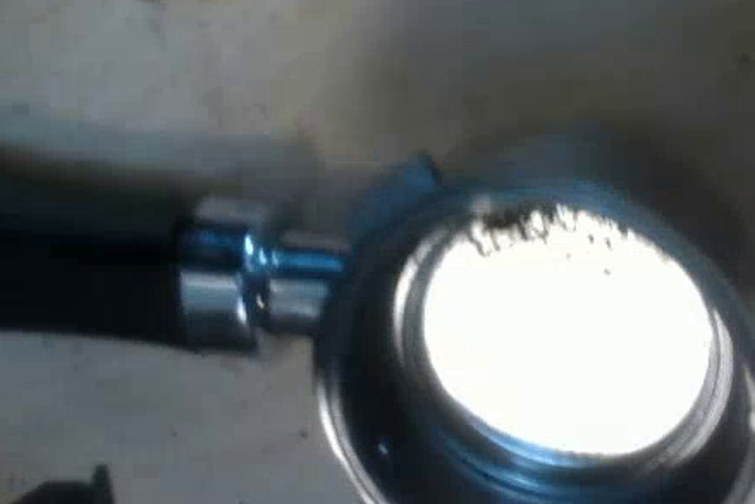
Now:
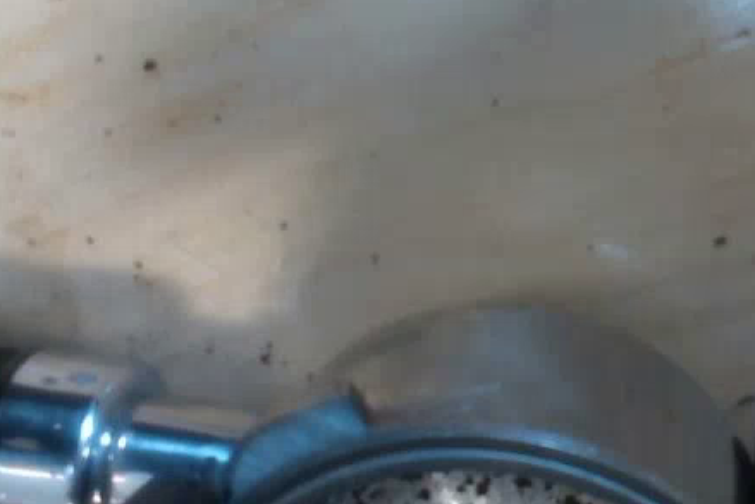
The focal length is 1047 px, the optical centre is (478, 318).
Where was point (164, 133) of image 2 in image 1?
[314, 15]
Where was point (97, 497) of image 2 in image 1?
[260, 302]
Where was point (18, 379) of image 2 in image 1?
[198, 212]
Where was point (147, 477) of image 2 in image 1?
[297, 281]
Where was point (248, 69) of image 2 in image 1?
out of view
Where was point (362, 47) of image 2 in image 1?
out of view
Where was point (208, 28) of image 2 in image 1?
out of view
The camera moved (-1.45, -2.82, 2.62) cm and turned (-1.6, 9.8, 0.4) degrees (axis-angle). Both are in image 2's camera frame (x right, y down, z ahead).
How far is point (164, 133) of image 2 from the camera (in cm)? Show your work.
Same point in image 1: (314, 15)
Lens distortion: small
Corrected for the turn = (314, 15) rotated by (1.6, -9.8, -0.4) degrees = (119, -29)
Parallax in y = -29 - 133 = -162 px
Pixels from centre = -29 - 318 = -347 px
Depth = (focal length · move down - pixels from centre · move ahead) / parallax = (1047 · (-2.82) - (-347) · 2.62) / (-162) = (-2952.54 - (-909.14)) / (-162) = -2043.4 / (-162) = 12.6 cm
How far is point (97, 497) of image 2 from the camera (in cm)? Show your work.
Same point in image 1: (260, 302)
Lens distortion: small
Corrected for the turn = (260, 302) rotated by (1.6, -9.8, -0.4) degrees = (64, 273)
Parallax in y = 273 - 497 = -224 px
Pixels from centre = 273 - 318 = -45 px
Depth = (focal length · move down - pixels from centre · move ahead) / parallax = (1047 · (-2.82) - (-45) · 2.62) / (-224) = (-2952.54 - (-117.9)) / (-224) = -2834.64 / (-224) = 12.7 cm
